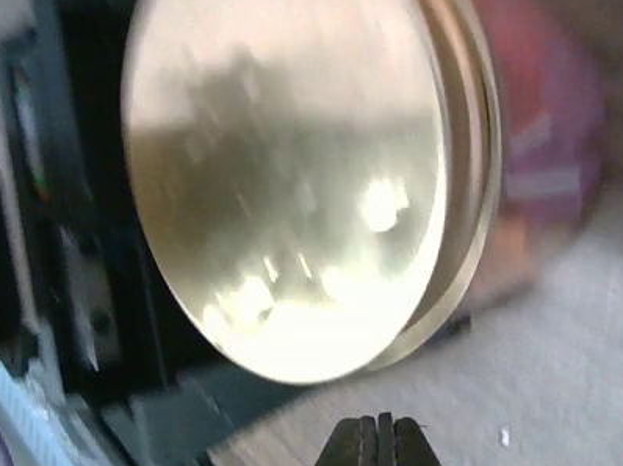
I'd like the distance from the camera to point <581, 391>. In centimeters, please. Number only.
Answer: 13.6
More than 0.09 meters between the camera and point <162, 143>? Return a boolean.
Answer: True
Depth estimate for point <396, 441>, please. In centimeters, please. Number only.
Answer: 8.2
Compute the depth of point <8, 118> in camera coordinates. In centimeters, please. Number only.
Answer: 16.0
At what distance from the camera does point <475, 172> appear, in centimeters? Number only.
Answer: 8.6
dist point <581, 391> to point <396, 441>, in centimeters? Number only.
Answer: 7.5
